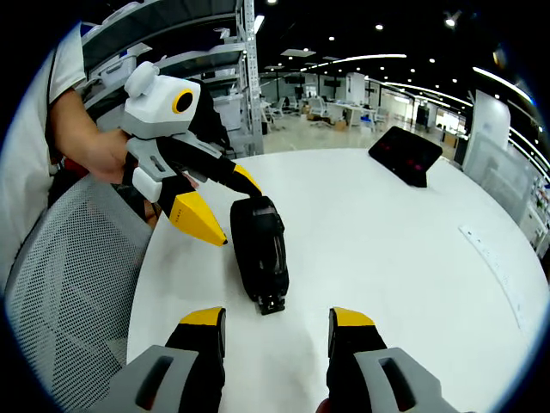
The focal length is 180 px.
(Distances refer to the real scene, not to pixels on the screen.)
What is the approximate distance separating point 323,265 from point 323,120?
15.392 ft

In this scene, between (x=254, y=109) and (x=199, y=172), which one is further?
(x=254, y=109)

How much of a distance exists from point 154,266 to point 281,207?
22.7cm

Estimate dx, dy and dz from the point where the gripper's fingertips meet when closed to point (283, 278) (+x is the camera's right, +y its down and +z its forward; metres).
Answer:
(0.002, -0.005, 0.039)

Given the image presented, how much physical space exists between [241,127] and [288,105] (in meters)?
4.418

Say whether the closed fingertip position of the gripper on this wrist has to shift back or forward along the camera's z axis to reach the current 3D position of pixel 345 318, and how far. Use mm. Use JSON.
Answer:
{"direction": "back", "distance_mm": 41}

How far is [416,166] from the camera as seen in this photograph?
0.352m

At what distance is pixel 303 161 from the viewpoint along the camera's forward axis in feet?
1.544

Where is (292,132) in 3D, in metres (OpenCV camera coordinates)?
(0.322, -1.801, 3.506)

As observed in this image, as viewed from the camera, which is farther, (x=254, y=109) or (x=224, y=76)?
(x=224, y=76)

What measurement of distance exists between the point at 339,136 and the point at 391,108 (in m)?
2.707

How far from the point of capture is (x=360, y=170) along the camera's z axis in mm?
415

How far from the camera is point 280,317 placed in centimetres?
16.3

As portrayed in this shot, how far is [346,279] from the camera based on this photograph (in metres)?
0.189

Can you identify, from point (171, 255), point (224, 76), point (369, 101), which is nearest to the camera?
point (171, 255)

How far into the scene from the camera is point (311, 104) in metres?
4.201

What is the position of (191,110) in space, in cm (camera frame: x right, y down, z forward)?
(-9.0, -11.2, 15.1)

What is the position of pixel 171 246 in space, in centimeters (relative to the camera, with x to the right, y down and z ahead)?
(-16.4, 4.4, 24.7)

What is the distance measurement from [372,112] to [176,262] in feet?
16.940

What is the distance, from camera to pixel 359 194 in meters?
0.329

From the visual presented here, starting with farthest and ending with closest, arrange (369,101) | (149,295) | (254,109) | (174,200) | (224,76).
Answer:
1. (369,101)
2. (224,76)
3. (254,109)
4. (149,295)
5. (174,200)

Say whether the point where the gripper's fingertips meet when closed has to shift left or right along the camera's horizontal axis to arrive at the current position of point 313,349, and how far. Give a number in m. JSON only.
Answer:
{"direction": "right", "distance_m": 0.029}

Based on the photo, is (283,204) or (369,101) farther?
(369,101)

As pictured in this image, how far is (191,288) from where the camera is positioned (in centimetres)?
18.7

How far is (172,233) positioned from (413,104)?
6293 millimetres

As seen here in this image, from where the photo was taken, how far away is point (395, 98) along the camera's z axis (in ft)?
11.990

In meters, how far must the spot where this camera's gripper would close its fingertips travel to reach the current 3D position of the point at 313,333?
0.060
